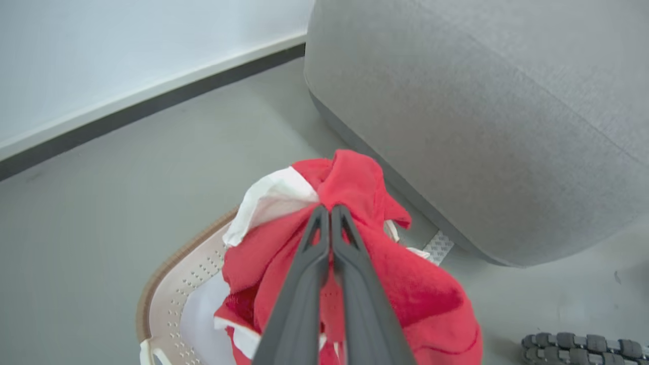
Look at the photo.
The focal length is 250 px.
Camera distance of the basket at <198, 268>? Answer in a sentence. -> That's 32.5 cm.
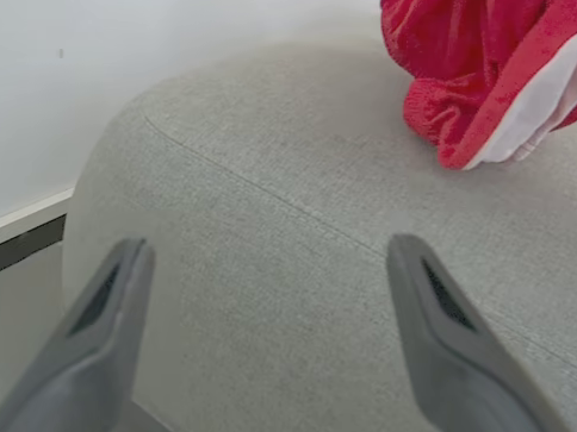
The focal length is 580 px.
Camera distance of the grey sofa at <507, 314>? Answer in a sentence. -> That's 32.0 cm.
